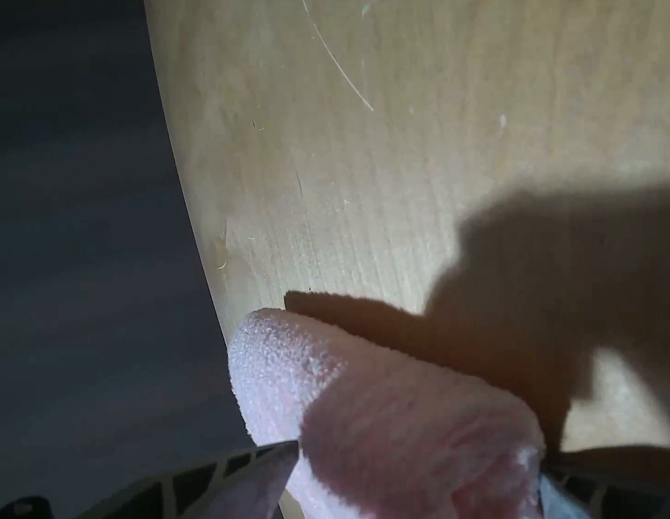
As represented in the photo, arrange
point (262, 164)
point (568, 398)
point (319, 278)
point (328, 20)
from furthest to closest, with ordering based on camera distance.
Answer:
point (262, 164) > point (319, 278) > point (328, 20) > point (568, 398)

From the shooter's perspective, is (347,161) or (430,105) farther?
(347,161)

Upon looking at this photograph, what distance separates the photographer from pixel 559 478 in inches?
3.15

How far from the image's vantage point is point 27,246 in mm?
802

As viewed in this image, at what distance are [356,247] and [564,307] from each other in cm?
8.4

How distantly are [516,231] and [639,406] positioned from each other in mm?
43

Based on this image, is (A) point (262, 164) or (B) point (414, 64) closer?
(B) point (414, 64)

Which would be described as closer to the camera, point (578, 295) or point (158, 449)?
point (578, 295)

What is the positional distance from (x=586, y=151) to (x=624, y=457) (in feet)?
0.200

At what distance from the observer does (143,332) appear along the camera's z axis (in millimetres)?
881

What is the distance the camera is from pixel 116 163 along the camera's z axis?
0.864 metres

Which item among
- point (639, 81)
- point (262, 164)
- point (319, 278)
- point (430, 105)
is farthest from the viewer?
point (262, 164)

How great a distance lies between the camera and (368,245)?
148 mm

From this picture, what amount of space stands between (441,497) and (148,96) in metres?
0.950

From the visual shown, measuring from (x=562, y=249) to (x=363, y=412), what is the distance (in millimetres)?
61

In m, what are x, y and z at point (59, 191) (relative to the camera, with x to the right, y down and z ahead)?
(-0.484, -0.124, 0.823)

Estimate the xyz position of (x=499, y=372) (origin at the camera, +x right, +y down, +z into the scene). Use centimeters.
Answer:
(4.0, 2.7, 10.5)

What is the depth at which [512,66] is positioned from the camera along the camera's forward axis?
8.4 cm

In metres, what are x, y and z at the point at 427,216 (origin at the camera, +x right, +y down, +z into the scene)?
(0.023, -0.012, 0.118)

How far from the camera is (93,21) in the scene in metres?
0.839

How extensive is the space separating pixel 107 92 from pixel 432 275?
0.909m

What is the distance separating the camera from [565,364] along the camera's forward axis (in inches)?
3.38

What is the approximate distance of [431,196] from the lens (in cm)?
11.5
